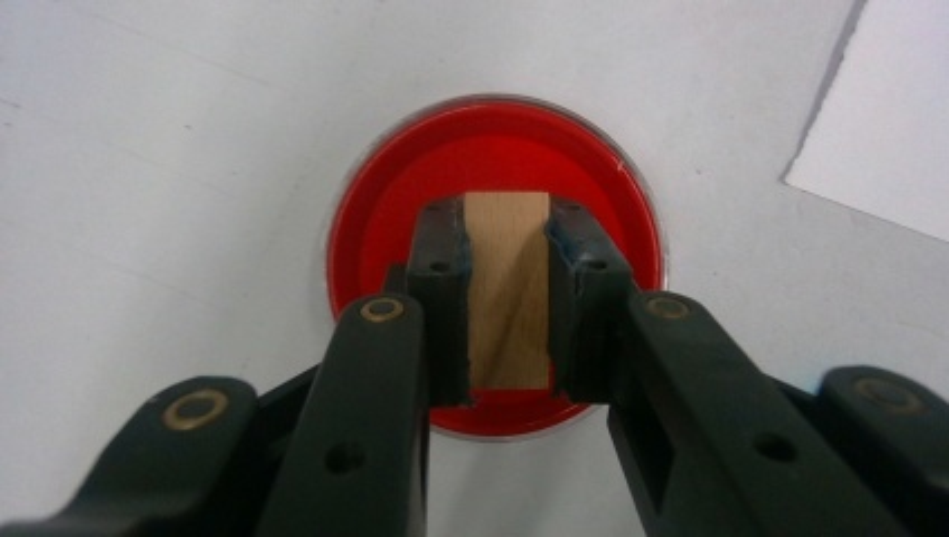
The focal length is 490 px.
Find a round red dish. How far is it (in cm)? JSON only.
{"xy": [500, 144], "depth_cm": 11.1}
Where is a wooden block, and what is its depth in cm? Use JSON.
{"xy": [504, 215], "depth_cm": 9.3}
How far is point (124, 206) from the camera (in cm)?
13.0
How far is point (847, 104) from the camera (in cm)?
11.8
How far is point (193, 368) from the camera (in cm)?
13.1
